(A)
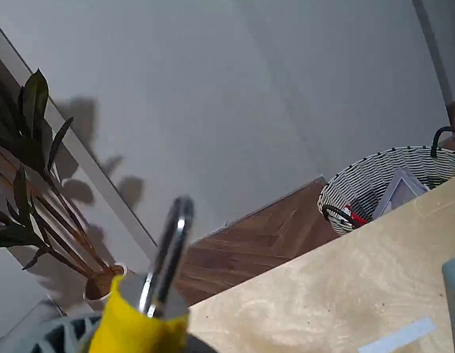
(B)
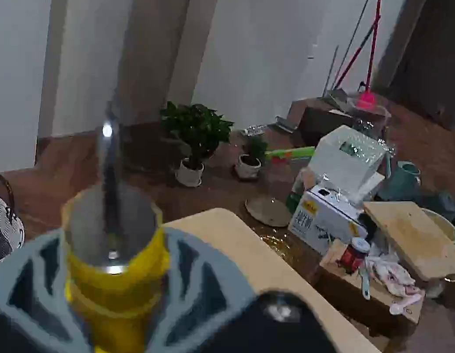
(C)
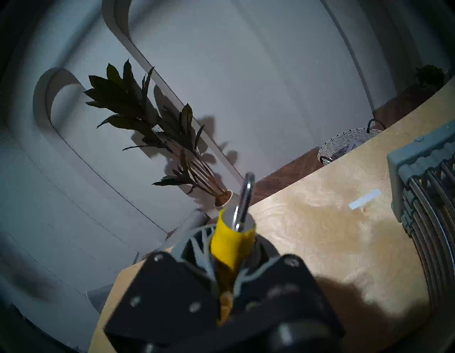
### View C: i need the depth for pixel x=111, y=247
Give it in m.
Maybe 1.94 m.

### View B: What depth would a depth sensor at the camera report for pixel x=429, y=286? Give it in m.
1.44 m, roughly.

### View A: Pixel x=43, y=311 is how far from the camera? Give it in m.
Looks like 1.56 m.

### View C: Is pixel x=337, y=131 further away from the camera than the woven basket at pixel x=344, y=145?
yep

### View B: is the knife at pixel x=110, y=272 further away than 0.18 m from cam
nope

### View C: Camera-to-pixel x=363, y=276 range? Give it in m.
0.15 m or so.

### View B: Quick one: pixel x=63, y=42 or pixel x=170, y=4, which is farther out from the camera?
Pixel x=170, y=4 is further.

